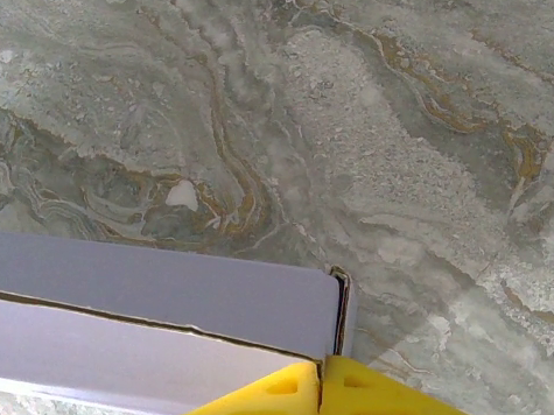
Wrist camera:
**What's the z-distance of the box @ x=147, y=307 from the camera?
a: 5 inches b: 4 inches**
b

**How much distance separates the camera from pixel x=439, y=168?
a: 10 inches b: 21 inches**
a

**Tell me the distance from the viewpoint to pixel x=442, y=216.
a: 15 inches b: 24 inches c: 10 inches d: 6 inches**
c

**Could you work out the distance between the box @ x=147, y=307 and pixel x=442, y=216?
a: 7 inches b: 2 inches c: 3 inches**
a

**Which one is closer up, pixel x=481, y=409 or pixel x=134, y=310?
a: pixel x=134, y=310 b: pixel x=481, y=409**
a

